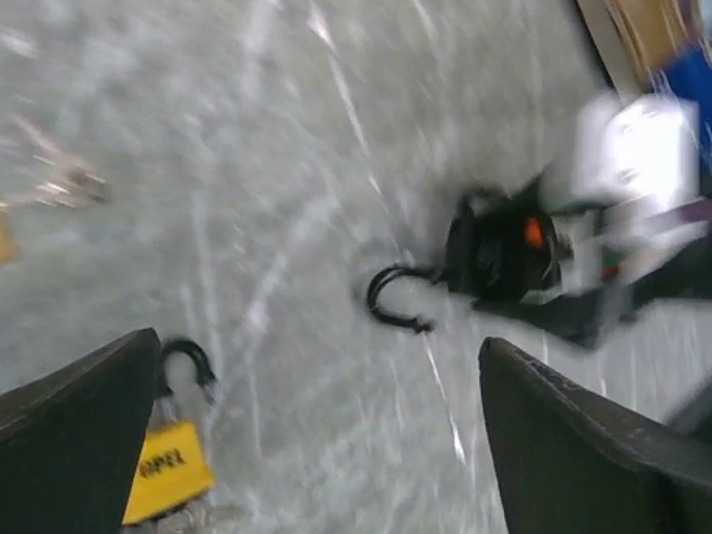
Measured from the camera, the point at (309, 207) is 376 mm away.
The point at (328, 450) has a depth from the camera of 373 mm.
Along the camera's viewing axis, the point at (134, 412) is 133 mm out.
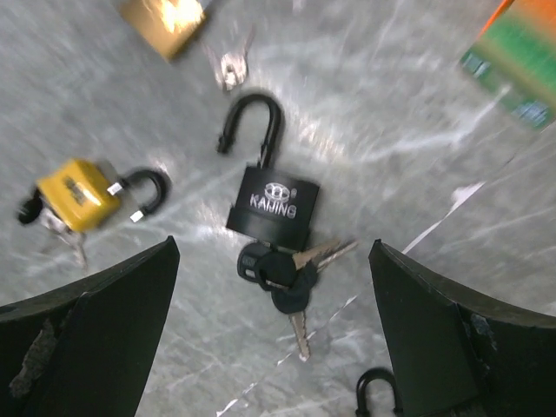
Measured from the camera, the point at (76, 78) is 276 mm away.
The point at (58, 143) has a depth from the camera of 282 mm.
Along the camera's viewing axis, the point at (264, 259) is 229 mm out.
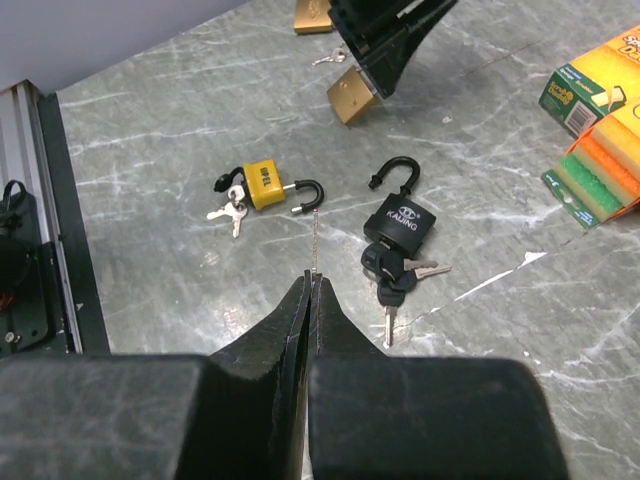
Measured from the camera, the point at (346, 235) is 407 mm away.
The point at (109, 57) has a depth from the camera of 579 mm.
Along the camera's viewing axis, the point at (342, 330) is 92 mm out.
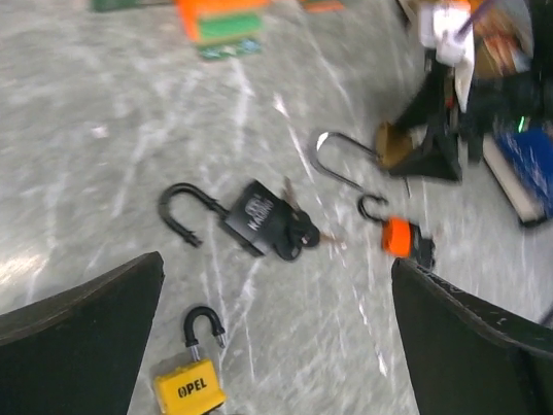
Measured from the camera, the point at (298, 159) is 421 mm away.
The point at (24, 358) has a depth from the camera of 75 mm.
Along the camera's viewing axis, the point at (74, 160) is 314 mm out.
